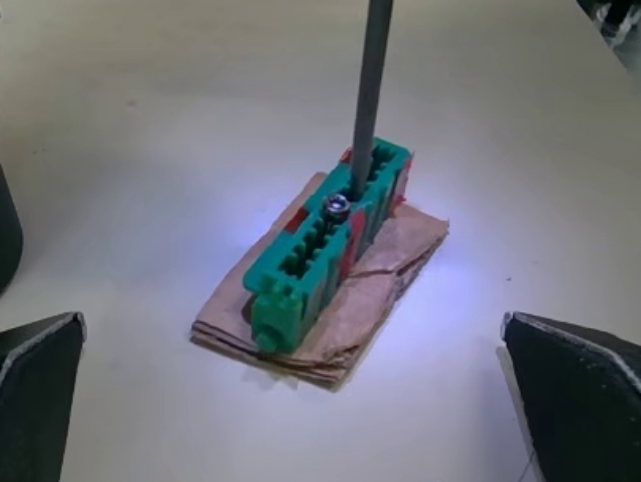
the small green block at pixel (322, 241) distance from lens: 11 cm.
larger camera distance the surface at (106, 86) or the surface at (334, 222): The surface at (106, 86).
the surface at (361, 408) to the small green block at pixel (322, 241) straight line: 3 cm.
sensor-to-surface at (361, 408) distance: 10 cm.
